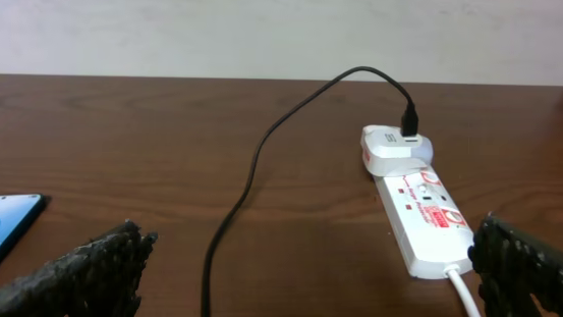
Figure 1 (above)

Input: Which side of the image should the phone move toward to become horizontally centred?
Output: right
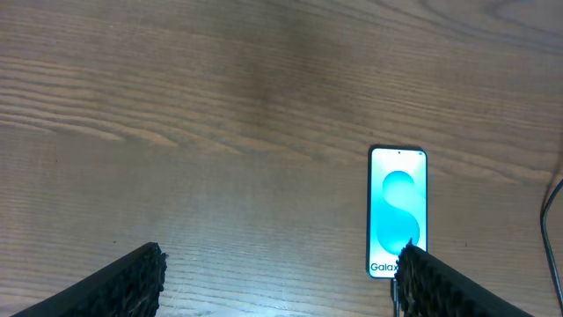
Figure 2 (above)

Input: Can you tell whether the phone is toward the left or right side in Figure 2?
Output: right
